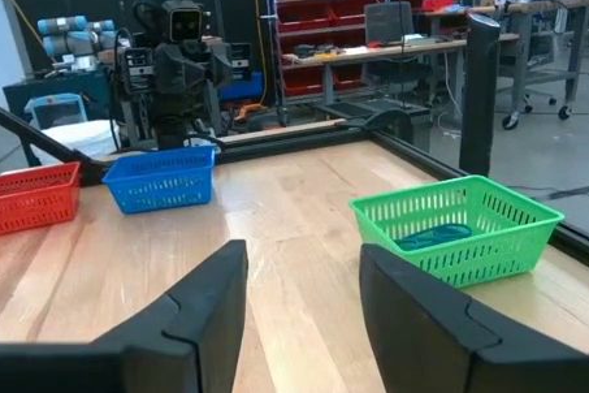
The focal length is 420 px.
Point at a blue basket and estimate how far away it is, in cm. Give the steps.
Pixel: (156, 181)
Edges: (108, 187), (211, 173)
Span in pixels = √((211 - 108)² + (187 - 173)²) = 104 px
Real span ≈ 13.9 cm
Depth = focal length × real span / span in pixels = 420 × 13.9 / 104 = 56.1 cm
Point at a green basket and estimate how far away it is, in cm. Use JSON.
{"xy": [520, 233], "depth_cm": 34.0}
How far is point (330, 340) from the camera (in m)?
0.326
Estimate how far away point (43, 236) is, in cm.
55.6
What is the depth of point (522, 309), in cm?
33.2
